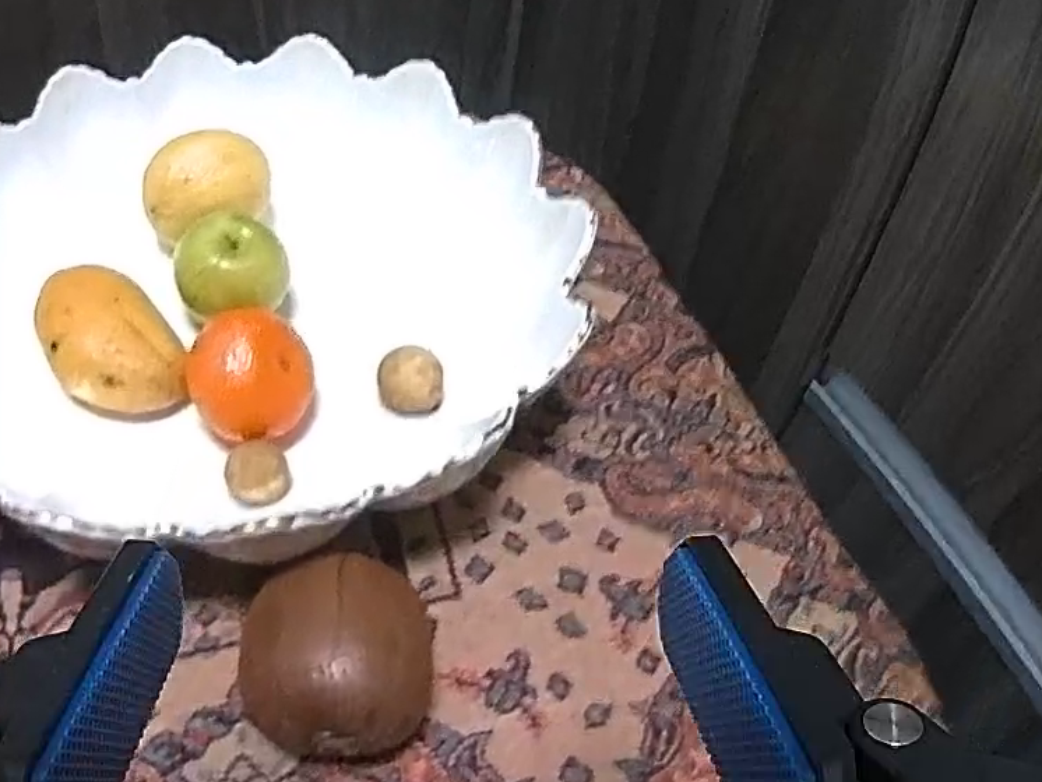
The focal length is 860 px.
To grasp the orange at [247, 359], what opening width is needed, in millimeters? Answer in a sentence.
The real width of the orange at [247, 359] is roughly 45 mm.

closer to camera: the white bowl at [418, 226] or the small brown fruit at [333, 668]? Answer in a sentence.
Out of the white bowl at [418, 226] and the small brown fruit at [333, 668], closest to the camera is the small brown fruit.

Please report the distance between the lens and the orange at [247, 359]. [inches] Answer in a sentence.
From where the picture was taken, the orange at [247, 359] is about 11.5 in away.

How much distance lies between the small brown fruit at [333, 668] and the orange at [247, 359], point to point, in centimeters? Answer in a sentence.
In the real scene, the small brown fruit at [333, 668] and the orange at [247, 359] are separated by 11.8 cm, point to point.

